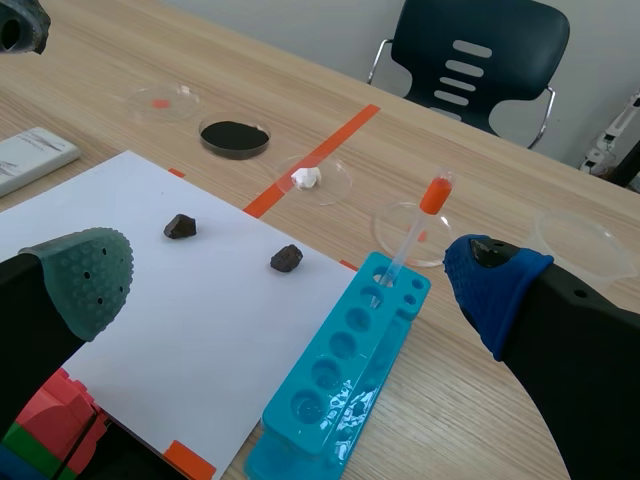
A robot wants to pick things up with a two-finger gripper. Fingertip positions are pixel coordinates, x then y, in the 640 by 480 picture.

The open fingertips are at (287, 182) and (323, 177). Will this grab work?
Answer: Yes

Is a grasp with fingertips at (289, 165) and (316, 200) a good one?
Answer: Yes

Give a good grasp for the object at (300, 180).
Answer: [[281, 176], [329, 185]]

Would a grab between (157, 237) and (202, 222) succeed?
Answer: Yes

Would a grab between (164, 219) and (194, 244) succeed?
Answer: Yes

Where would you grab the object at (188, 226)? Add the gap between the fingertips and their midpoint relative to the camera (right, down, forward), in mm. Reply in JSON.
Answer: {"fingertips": [[140, 225], [219, 236]], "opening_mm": 72, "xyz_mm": [-135, -6, 360]}

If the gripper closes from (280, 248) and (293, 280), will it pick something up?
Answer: Yes

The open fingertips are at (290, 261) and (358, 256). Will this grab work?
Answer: No

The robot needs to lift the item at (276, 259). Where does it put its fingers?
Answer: [[249, 265], [321, 260]]

